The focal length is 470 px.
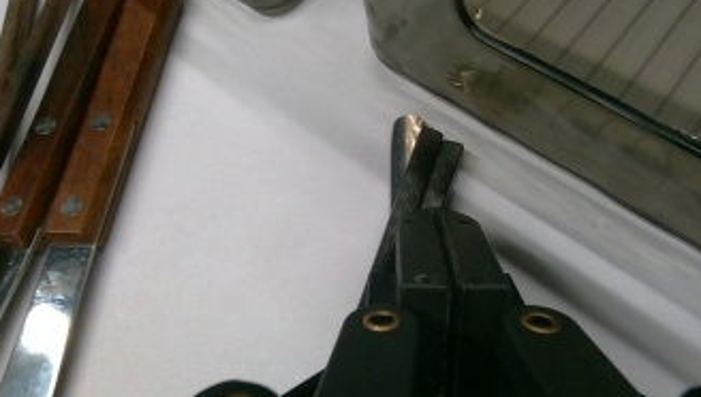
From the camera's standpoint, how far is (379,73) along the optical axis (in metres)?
0.146

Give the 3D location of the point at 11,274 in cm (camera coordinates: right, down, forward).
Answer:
(-9.2, 2.1, 13.2)

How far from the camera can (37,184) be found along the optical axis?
0.138 metres

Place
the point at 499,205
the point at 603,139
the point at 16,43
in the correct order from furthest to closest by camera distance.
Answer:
the point at 16,43 → the point at 499,205 → the point at 603,139

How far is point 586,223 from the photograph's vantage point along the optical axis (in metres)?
0.114

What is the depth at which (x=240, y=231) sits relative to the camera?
0.426ft

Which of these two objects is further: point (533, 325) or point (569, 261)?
point (569, 261)

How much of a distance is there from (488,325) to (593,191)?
0.067 m

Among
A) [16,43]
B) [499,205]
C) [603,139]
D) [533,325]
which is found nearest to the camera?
[533,325]

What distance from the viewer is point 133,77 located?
14.9cm

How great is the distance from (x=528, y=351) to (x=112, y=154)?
0.127 metres

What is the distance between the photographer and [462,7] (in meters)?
0.101

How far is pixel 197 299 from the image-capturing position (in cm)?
12.3

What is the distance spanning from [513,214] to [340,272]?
0.047 metres

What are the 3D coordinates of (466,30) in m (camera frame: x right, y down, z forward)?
(0.027, -0.038, 0.105)

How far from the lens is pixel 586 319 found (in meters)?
0.104

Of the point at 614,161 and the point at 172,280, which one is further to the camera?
the point at 172,280

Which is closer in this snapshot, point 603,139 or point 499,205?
point 603,139

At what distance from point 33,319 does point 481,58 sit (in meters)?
0.132

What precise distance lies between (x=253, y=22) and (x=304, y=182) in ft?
0.223

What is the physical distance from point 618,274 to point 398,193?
0.191 ft

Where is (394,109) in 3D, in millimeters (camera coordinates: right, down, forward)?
(13, -27, 140)

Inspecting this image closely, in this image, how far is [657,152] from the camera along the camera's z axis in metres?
0.092
